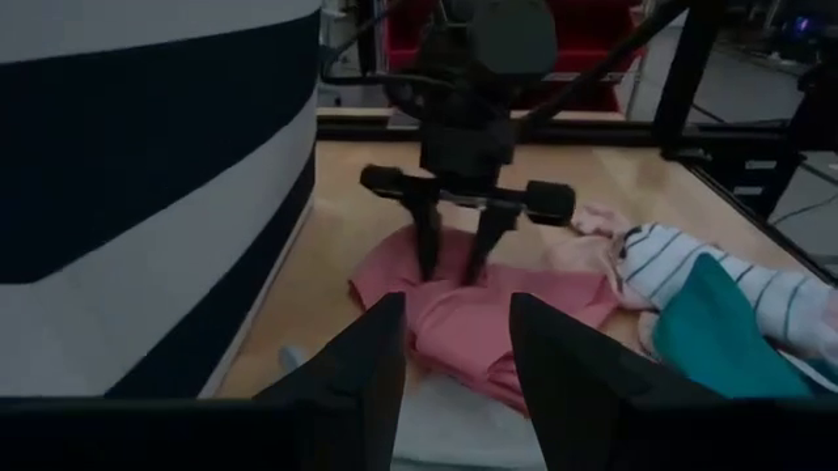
Q1. How much does the wrist need to advance for the fingertips to be even with the grey garment at pixel [461, 433]? Tell me briefly.
A1. Roughly 10.7 centimetres ahead of the tips.

Q2. How far must I translate sideways so my jaws align with the grey garment at pixel [461, 433]? Tell me briefly.
A2. 1.4 centimetres to the right, roughly.

Q3. How far forward is the small white striped garment at pixel [787, 295], measured from the fingertips along where the gripper points? Tell me briefly.
A3. Something like 17.4 centimetres.

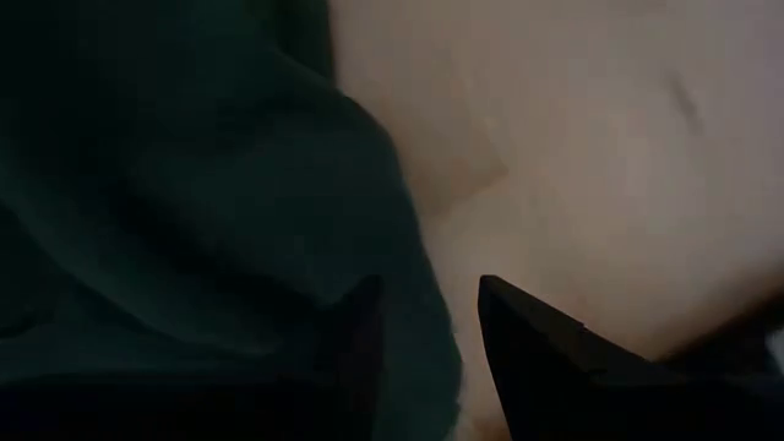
Q4. How much does the wrist need to advance for the fingertips to be even with the cloth at pixel [205, 210]? Tell me briefly.
A4. Roughly 3.4 centimetres ahead of the tips.

Q5. How far must I translate sideways so my jaws align with the cloth at pixel [205, 210]? Tell me briefly.
A5. 7.7 centimetres to the left, roughly.

